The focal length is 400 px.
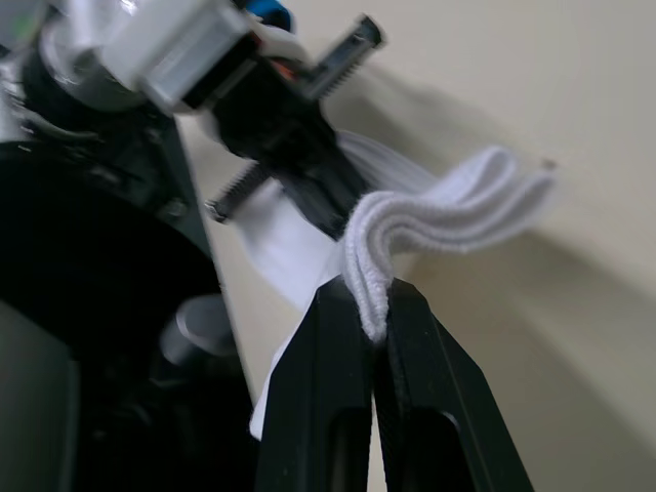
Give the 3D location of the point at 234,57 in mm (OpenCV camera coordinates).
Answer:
(-32, -64, 138)

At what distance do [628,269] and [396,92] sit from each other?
14.3 cm

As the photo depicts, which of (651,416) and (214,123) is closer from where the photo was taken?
(651,416)

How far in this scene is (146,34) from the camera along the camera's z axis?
120 millimetres

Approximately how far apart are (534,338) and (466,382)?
8.1 centimetres

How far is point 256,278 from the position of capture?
0.726 ft

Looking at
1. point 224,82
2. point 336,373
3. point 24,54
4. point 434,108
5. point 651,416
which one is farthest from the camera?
point 24,54

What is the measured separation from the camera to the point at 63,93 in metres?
0.261

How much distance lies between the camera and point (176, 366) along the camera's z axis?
392mm

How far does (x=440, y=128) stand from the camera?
19.2 centimetres

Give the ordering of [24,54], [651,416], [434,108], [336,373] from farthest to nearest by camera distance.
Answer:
[24,54], [434,108], [651,416], [336,373]

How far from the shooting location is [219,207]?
21.0 cm

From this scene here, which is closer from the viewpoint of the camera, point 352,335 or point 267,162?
point 352,335

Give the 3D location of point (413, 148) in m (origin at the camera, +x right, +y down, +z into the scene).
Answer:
(0.043, -0.047, 0.196)

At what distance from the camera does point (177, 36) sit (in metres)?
0.122

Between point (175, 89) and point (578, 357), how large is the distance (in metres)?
0.154

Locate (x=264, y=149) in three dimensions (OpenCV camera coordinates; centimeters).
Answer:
(-2.6, -4.0, 16.9)

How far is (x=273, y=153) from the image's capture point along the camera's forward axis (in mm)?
172

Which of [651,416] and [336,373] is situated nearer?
[336,373]

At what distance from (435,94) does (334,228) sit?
0.299 ft

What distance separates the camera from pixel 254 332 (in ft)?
0.670

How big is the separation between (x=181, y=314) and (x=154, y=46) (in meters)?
0.348

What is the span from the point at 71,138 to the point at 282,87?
0.236m
